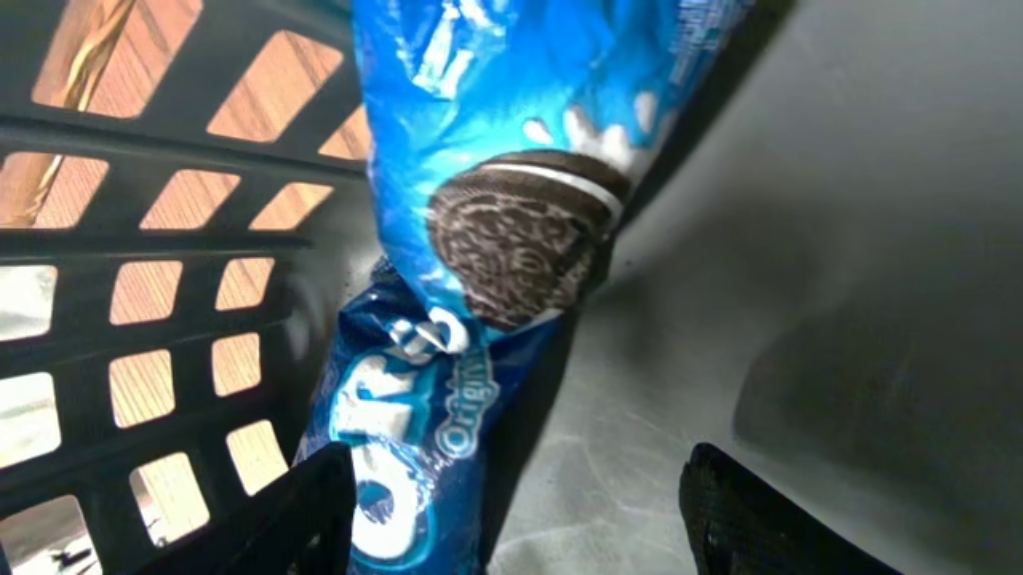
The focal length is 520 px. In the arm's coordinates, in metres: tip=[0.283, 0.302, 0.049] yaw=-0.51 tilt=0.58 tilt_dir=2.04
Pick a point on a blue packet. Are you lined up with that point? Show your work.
Blue packet: pixel (528, 93)
Spot straight below the gripper: (571, 416)
Gap right in the image ~ 0.011 m, ignoring height (the point only appears left of the landing spot because of the viewpoint)
Gap up in the image ~ 0.062 m
Image right, in the arm's axes = (cos(yaw), sin(yaw)) = (cos(-0.51), sin(-0.51)) = (0.873, -0.488)
Image up, in the arm's axes = (-sin(yaw), cos(yaw)) = (0.488, 0.873)
Move = gap right * image right + gap up * image up = 0.011 * (0.873, -0.488) + 0.062 * (0.488, 0.873) = (0.040, 0.049) m
Target = tip + move = (0.283, 0.302) + (0.040, 0.049) = (0.323, 0.351) m
Length of the move = sqrt(0.040**2 + 0.049**2) = 0.063 m
Lined up (within 0.02 m)? 0.063 >= 0.02, so no
